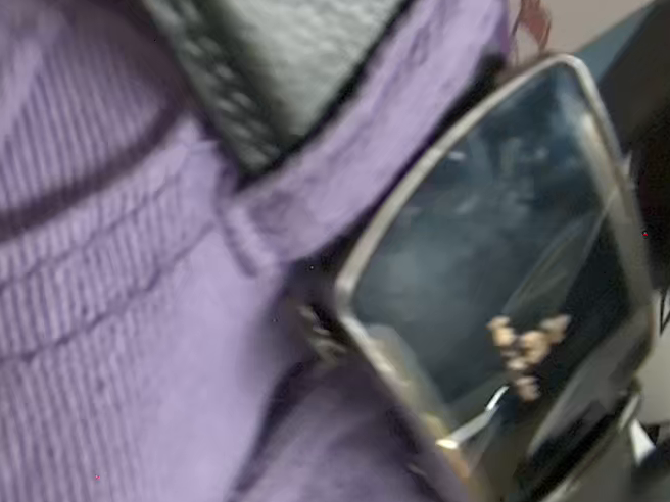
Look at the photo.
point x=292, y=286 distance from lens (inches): 3
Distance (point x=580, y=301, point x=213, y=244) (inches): 2
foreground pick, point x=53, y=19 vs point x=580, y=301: point x=53, y=19
